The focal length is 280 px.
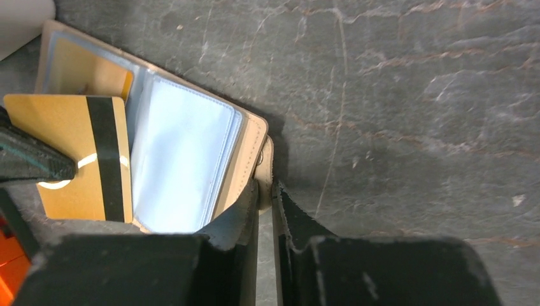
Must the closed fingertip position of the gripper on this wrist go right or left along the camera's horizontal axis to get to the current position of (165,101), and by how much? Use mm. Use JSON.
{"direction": "left", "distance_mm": 56}

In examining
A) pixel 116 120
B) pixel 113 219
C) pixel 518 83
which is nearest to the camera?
pixel 518 83

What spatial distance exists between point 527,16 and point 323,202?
0.385 feet

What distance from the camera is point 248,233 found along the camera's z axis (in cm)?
7.8

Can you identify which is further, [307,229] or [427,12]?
[427,12]

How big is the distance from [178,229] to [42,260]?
13.9cm

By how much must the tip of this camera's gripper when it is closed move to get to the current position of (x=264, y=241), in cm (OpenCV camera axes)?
(-0.1, 3.5, 1.2)

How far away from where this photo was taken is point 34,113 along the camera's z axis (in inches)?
5.74

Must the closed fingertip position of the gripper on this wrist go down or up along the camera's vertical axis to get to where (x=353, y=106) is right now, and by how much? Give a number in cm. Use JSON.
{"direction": "up", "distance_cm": 4.0}

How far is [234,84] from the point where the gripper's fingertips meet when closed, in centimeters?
5.7

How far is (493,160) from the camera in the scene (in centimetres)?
12.3

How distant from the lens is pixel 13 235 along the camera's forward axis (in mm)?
207

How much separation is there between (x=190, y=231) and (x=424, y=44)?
0.510 feet

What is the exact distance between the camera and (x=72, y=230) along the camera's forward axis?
20.4 cm

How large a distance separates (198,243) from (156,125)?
0.451ft

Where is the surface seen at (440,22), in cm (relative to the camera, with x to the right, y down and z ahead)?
(7.6, -5.8, 12.0)

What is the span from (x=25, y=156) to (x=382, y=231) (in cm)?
19.3

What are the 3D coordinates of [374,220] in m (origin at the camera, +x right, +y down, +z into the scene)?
(0.055, 0.035, 0.142)

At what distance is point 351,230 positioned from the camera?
5.75 inches

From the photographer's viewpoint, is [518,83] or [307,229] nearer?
[307,229]

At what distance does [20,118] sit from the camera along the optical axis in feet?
0.47

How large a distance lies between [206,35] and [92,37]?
78 millimetres

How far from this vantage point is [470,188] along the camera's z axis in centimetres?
12.8

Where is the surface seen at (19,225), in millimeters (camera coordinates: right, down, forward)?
(-194, 55, 212)

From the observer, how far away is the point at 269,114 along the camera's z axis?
0.485 ft

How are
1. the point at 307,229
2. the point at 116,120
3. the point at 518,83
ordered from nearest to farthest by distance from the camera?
the point at 307,229 → the point at 518,83 → the point at 116,120
